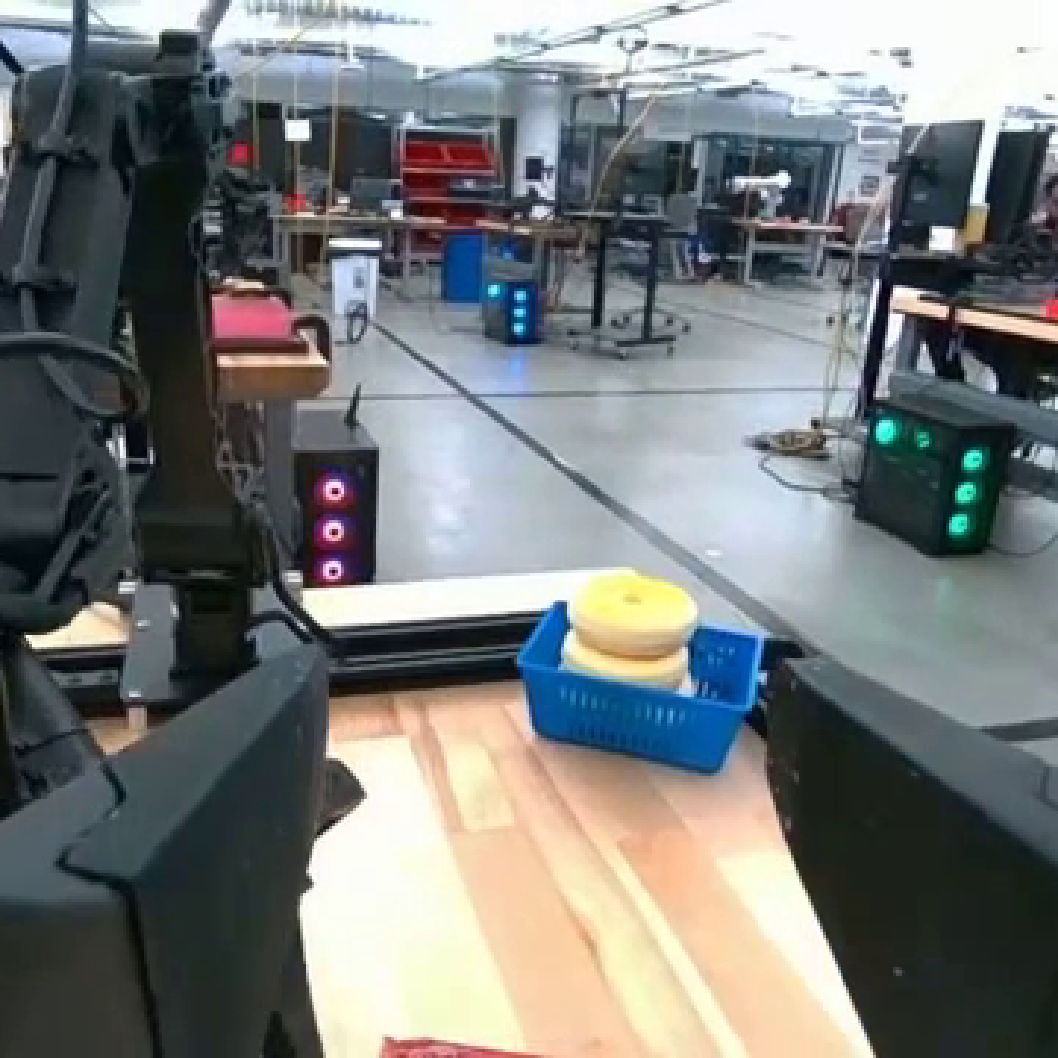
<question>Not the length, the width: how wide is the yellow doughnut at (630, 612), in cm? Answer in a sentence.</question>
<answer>The yellow doughnut at (630, 612) has a width of 8.2cm.</answer>
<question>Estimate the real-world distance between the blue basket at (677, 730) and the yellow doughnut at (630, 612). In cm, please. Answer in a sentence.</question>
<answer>The segment joining the blue basket at (677, 730) and the yellow doughnut at (630, 612) has a length of 8.0cm.</answer>
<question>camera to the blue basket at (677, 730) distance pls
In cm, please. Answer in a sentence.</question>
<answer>The blue basket at (677, 730) is at a depth of 60.8cm.</answer>
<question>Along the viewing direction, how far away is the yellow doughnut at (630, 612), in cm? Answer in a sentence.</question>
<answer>Seen from the camera, the yellow doughnut at (630, 612) lies at a depth of 62.1cm.</answer>
